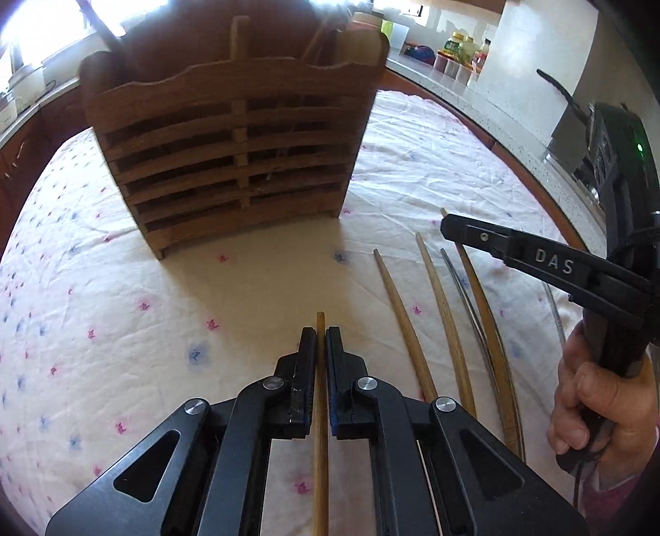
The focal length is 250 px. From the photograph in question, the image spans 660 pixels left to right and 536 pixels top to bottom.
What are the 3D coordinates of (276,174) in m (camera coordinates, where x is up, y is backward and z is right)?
(0.056, -0.140, -0.024)

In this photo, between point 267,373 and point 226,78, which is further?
point 267,373

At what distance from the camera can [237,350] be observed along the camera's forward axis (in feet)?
0.416

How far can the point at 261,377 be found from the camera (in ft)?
0.397

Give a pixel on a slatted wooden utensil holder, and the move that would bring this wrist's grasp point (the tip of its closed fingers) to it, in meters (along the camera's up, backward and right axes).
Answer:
(230,164), offset (0.091, 0.009, -0.046)

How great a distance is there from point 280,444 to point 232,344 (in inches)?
2.32

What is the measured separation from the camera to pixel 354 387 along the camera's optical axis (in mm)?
77

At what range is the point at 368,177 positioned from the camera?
0.745ft

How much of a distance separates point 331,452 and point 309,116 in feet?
0.560

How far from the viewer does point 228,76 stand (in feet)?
0.261

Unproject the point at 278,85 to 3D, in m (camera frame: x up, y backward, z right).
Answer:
(0.084, -0.093, -0.018)

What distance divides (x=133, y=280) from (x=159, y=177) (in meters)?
0.074

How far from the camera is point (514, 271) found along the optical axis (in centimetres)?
19.5

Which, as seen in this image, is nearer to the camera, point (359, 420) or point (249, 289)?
point (359, 420)

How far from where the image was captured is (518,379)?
0.134 meters

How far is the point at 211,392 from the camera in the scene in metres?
0.111

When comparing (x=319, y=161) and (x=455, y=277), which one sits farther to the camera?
(x=455, y=277)

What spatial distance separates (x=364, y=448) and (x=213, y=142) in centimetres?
17.1
